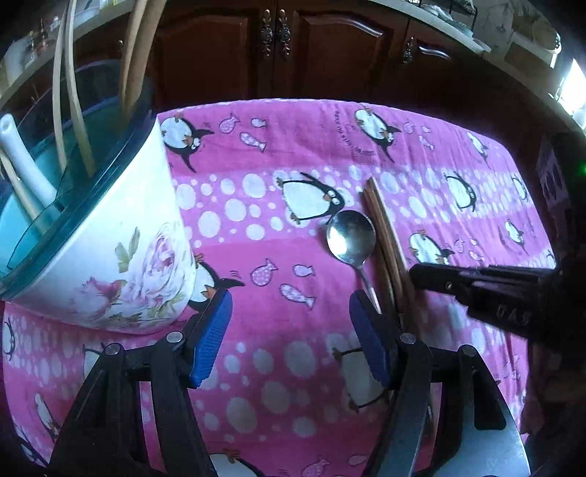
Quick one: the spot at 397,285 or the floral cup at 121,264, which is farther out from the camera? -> the spot at 397,285
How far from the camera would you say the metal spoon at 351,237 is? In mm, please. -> around 172 mm
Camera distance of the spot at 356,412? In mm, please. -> around 107 mm
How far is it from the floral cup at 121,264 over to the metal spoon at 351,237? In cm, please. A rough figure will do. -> around 15 cm
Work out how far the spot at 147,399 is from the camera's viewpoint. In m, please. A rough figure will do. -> around 0.10 m
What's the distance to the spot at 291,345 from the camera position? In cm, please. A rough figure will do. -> around 13 cm
